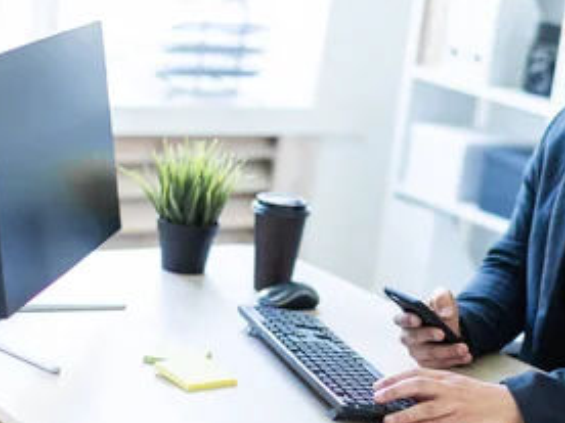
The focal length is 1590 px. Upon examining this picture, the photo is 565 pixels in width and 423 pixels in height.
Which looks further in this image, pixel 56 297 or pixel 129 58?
pixel 129 58

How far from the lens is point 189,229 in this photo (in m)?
2.46

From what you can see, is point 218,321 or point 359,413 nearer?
point 359,413

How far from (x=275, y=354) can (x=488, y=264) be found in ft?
1.54

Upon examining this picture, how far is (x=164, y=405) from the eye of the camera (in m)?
1.92

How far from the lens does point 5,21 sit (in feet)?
12.0

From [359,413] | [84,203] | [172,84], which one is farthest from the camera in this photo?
[172,84]

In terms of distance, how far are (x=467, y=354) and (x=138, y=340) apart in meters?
0.46

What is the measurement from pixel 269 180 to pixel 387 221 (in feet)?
1.05

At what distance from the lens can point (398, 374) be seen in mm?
1963

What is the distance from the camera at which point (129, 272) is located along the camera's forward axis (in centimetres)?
246

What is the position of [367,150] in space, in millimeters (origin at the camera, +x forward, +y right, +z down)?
(4093, 218, -158)

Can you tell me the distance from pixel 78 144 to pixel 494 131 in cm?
200

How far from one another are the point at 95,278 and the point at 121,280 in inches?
1.6

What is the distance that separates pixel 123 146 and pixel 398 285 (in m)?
0.82

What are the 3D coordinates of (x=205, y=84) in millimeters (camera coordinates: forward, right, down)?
(3800, -181, -300)

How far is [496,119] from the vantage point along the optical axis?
4.09m

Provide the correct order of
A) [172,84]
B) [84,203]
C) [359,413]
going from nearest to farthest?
1. [359,413]
2. [84,203]
3. [172,84]

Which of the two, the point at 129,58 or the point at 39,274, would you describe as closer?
the point at 39,274

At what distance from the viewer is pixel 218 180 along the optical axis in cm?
247

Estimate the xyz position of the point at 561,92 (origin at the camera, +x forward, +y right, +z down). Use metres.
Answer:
(3.57, 0.63, -0.27)

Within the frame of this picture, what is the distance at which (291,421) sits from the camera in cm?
191

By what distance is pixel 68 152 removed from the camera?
2.18 metres
